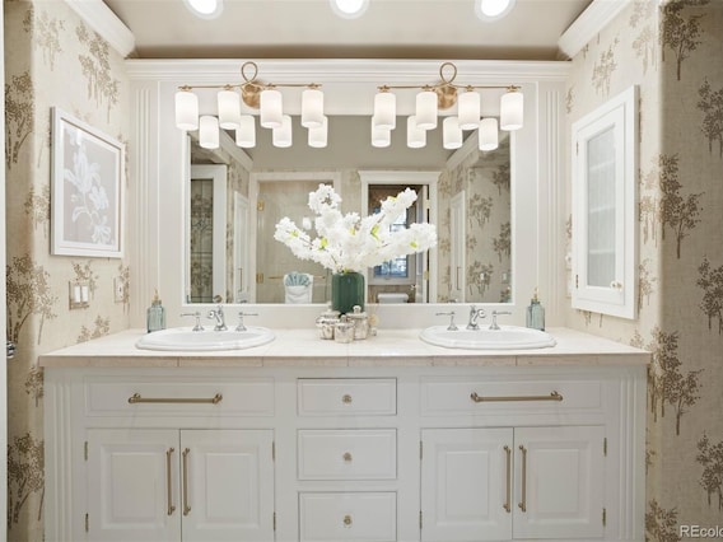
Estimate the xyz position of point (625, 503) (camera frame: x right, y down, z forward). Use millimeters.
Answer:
(1064, 937, 1757)

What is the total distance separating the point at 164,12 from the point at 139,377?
1788mm

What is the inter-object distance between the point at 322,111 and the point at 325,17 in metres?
0.47

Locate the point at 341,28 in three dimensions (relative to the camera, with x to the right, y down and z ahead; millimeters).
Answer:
(-103, -1257, 2239)

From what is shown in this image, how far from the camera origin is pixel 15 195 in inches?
64.2

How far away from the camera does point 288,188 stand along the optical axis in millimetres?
2340

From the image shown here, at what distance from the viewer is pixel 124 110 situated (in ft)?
7.38

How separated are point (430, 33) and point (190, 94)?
128 cm

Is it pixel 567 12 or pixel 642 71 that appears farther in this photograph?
pixel 567 12

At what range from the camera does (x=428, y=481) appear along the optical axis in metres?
1.71

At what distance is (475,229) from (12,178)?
82.6 inches

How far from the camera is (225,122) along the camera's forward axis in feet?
7.19

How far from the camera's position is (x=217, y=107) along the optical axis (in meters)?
2.34

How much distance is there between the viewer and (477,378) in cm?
172

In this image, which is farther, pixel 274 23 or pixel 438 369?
pixel 274 23

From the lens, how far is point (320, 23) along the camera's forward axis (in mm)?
2216

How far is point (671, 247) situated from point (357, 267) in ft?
4.27

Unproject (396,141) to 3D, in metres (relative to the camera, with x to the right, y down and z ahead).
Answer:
(0.19, -0.70, 2.36)

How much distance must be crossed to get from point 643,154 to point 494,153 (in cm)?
75

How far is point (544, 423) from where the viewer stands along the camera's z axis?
173cm

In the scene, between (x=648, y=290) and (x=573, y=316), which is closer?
(x=648, y=290)
